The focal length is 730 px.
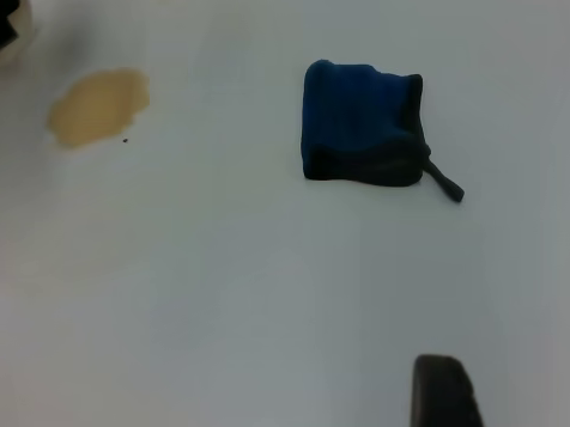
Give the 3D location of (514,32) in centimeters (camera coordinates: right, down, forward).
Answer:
(20.3, -16.0, 64.4)

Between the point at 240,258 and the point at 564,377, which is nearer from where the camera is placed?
the point at 564,377

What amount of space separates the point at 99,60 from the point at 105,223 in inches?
6.80

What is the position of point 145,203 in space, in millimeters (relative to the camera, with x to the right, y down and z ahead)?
(-108, -7, 566)

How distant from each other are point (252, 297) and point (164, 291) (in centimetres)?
6.3

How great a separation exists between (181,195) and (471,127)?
0.240 meters

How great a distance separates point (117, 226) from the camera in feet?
1.825

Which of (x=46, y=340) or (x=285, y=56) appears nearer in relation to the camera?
(x=46, y=340)

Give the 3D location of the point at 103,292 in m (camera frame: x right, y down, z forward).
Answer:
(-0.130, 0.057, 0.527)

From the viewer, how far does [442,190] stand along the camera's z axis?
0.559 m

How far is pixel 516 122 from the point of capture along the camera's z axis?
0.591 meters

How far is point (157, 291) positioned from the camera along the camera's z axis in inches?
20.67

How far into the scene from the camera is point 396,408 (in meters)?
0.471

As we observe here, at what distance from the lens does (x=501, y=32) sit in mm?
645

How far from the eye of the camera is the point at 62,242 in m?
0.551

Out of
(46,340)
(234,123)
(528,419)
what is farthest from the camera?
(234,123)

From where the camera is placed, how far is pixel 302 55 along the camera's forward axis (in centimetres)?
64.2

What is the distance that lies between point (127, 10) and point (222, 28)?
93mm

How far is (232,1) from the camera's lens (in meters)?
0.684

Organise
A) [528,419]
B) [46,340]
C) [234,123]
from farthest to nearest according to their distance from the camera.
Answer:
[234,123]
[46,340]
[528,419]

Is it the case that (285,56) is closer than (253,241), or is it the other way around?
(253,241)

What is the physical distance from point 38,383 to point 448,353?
0.274m
